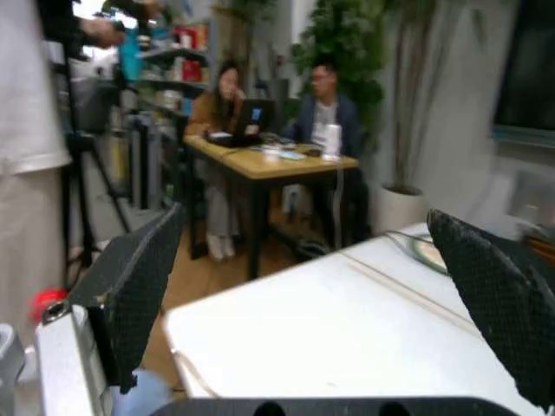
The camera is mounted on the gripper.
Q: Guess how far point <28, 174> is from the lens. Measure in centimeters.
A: roughly 69.4 cm
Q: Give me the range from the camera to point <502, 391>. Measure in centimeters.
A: roughly 36.7 cm
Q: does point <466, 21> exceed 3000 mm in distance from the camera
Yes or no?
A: no
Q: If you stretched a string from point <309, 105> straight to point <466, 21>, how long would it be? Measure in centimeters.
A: roughly 126.3 cm
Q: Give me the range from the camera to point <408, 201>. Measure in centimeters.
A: roughly 217.9 cm
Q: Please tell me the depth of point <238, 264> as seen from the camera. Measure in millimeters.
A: roughly 2253 mm
